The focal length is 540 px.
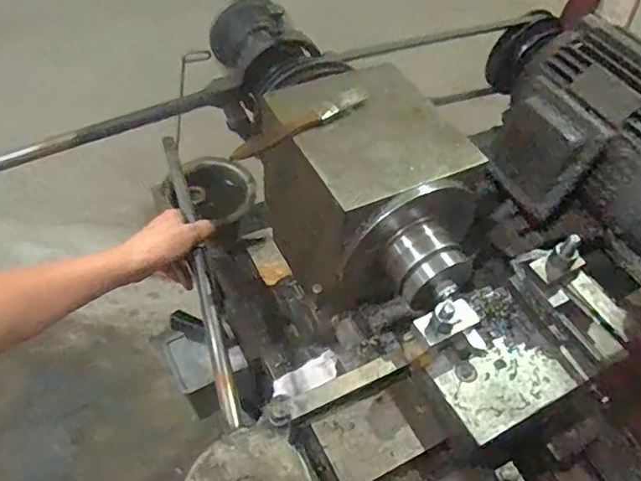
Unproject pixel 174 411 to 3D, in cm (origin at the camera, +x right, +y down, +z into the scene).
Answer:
(-36.9, 43.2, 138.1)

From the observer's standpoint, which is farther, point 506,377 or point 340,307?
point 340,307

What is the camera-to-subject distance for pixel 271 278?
759 mm

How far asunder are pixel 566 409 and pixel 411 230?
0.737 ft

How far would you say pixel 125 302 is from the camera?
5.279 feet

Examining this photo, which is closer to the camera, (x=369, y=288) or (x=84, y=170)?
(x=369, y=288)

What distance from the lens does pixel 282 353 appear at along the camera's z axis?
71.0 centimetres

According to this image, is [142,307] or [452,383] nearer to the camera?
[452,383]

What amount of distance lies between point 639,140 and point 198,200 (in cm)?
58.1

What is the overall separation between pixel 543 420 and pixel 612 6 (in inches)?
27.49

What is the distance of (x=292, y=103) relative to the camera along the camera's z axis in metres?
0.539

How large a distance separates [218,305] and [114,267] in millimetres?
248

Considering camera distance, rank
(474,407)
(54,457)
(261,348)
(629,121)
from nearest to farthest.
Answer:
(474,407), (629,121), (261,348), (54,457)

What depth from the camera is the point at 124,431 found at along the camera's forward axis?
1352 millimetres

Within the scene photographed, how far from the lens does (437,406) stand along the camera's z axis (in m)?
0.491

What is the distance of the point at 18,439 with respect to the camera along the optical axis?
4.277 ft

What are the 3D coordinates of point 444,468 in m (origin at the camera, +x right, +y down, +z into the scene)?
(0.109, 0.200, 0.475)

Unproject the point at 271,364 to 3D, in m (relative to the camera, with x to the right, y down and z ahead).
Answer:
(-0.063, 0.160, 0.703)

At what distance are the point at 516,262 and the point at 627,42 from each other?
0.350m

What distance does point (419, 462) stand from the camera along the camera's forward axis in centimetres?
47.7

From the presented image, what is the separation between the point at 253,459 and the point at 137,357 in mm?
1069

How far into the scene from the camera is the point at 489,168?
681 millimetres

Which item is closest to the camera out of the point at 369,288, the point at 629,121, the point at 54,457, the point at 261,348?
the point at 369,288
